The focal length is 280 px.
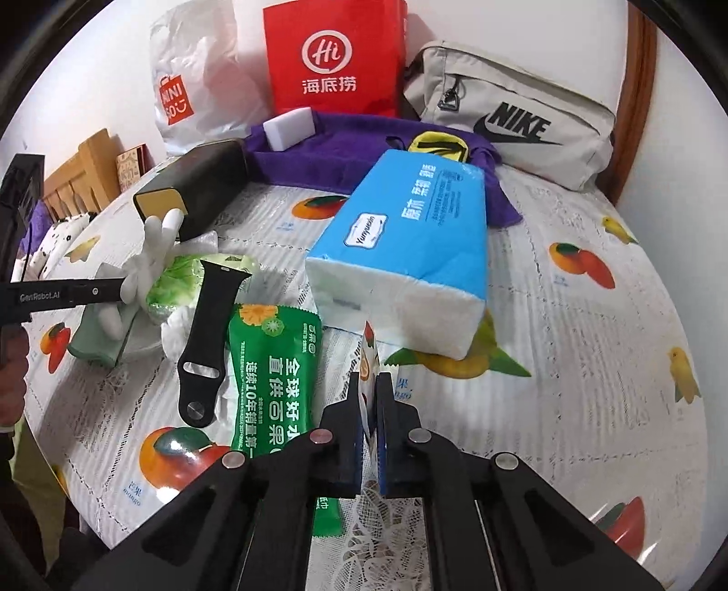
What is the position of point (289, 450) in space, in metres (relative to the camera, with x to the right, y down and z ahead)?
(-0.023, 0.040, 0.070)

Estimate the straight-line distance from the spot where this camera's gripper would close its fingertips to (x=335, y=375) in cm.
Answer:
2.7

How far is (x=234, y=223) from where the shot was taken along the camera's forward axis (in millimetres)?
245

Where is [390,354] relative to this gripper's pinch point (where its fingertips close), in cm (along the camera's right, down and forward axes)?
(1.0, -1.1, 2.9)

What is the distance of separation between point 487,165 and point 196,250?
308mm

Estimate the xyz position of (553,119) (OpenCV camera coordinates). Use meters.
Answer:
(0.273, -0.283, 0.277)

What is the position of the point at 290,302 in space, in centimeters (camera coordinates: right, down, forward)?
(-5.4, -0.4, 18.3)

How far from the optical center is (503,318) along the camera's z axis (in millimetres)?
176

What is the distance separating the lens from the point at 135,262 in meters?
0.14

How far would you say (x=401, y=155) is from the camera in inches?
8.07

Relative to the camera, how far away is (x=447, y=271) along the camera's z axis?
0.12 meters

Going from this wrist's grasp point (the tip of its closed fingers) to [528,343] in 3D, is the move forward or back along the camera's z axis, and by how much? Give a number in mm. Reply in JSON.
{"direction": "forward", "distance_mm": 33}

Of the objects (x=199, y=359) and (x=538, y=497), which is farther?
(x=199, y=359)

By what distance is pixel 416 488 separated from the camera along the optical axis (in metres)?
0.07

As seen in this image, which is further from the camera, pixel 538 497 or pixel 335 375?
pixel 335 375

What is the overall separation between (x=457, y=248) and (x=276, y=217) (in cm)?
18.6

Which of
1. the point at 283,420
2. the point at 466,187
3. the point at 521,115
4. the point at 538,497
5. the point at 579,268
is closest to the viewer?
the point at 538,497

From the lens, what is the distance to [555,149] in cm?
30.4

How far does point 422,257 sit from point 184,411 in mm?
150

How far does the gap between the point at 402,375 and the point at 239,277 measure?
109 millimetres

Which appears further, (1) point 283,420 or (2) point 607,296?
(2) point 607,296

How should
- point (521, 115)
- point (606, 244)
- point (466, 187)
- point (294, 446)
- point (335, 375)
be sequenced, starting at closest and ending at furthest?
point (294, 446) → point (335, 375) → point (466, 187) → point (606, 244) → point (521, 115)

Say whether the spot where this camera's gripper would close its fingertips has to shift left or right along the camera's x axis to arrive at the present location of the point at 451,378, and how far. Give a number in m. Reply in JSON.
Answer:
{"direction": "right", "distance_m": 0.044}

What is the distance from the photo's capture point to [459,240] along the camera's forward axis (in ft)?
0.44

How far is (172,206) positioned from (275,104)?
1.161 ft

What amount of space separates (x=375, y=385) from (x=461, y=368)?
0.07m

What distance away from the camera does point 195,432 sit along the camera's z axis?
123mm
